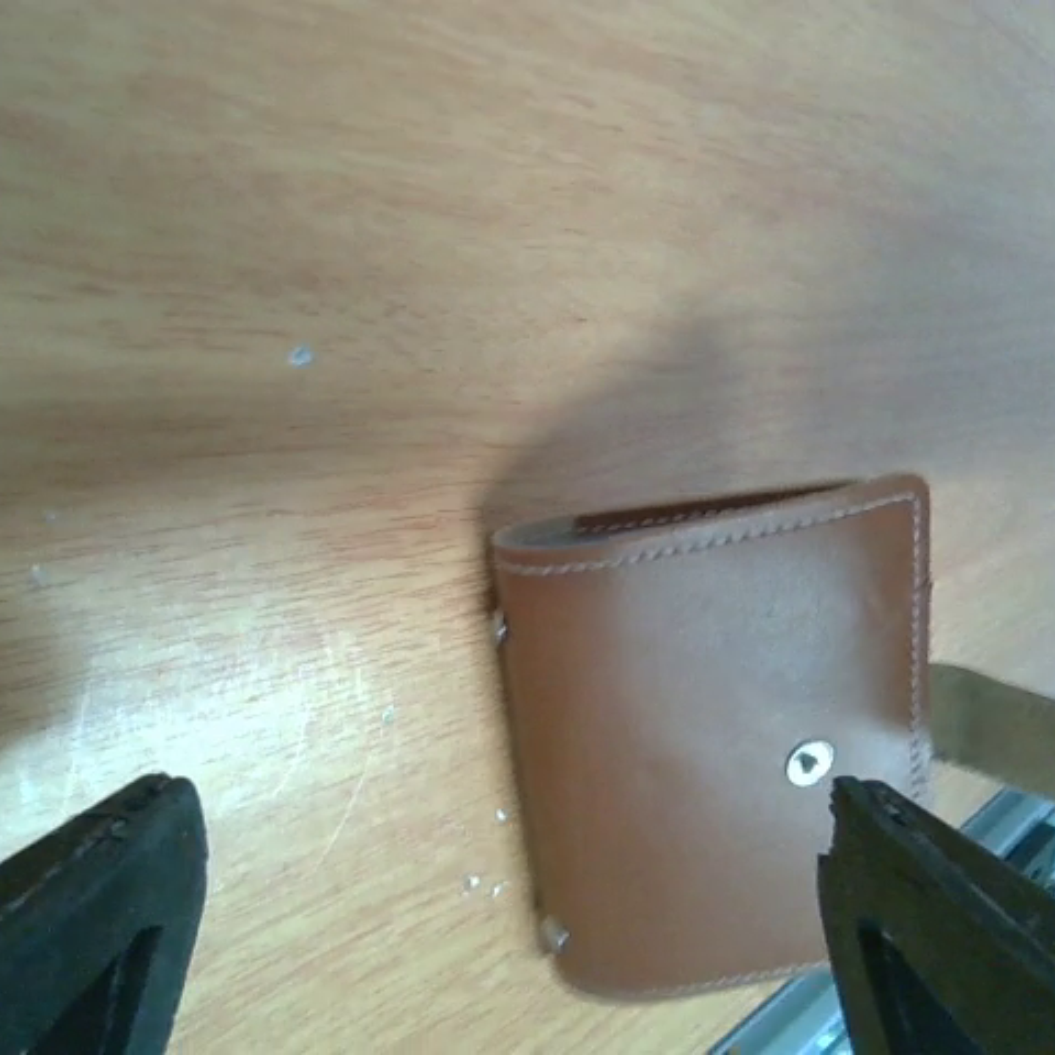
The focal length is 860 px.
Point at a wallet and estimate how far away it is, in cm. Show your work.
Pixel: (715, 658)
Opposite edges: (517, 770), (927, 717)
Span in pixels = sqrt((927 - 517)^2 + (770 - 717)^2) = 413 px
Actual span ≈ 7.6 cm
Distance from the camera = focal length * actual span / span in pixels = 860 * 7.6 / 413 = 15.8 cm
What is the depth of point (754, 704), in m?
0.149
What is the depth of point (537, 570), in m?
0.142
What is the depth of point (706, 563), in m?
0.140
